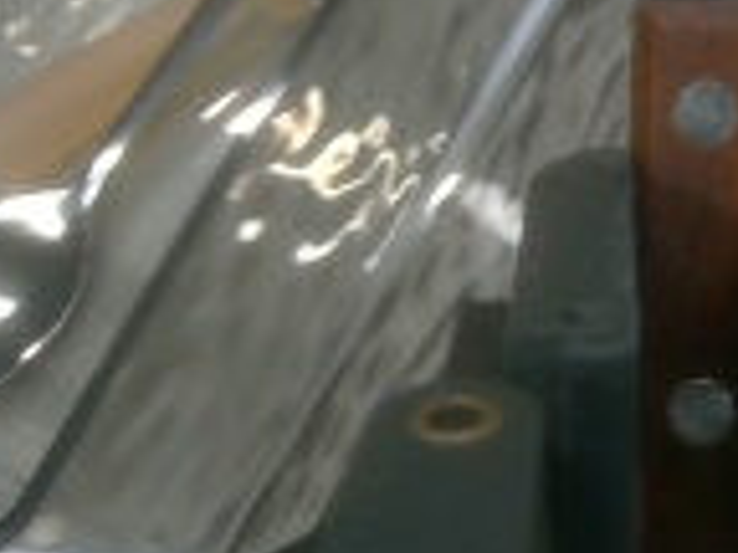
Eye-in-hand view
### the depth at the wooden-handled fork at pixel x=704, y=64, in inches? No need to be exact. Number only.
3

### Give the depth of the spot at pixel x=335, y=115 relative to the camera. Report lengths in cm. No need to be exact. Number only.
20

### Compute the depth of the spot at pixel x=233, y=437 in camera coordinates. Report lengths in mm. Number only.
218

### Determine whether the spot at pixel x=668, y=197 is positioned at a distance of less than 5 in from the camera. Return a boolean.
True

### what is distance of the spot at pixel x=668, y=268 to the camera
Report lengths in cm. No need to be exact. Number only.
8

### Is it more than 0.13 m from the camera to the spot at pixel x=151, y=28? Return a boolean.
True

